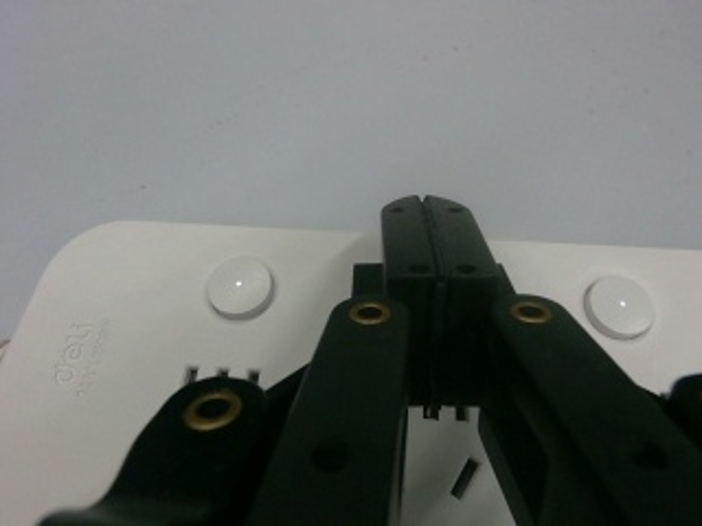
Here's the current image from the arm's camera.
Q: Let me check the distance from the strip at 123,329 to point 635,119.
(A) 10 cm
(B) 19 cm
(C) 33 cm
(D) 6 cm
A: B
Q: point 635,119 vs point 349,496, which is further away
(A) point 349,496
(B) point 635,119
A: B
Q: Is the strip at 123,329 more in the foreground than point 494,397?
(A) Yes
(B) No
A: B
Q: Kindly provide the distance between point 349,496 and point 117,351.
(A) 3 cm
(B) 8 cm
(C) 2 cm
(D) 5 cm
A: B
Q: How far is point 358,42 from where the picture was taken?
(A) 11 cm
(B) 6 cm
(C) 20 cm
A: C
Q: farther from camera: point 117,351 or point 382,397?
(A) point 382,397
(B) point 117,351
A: B
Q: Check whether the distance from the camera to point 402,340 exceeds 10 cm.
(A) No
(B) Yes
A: A
